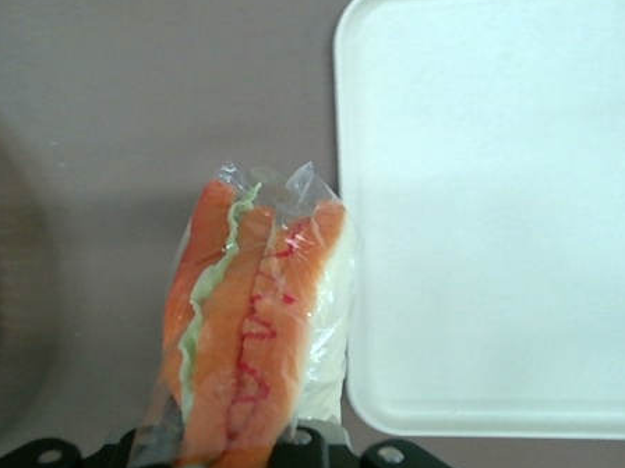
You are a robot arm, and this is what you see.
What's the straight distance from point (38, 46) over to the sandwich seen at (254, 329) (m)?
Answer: about 0.278 m
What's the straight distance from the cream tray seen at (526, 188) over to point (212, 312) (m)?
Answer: about 0.236 m
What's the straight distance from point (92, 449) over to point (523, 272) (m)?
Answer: about 0.310 m
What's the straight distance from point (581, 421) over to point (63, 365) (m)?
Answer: about 0.334 m
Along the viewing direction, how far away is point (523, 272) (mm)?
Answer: about 323 mm
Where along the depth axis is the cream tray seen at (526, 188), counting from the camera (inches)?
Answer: about 12.3 in
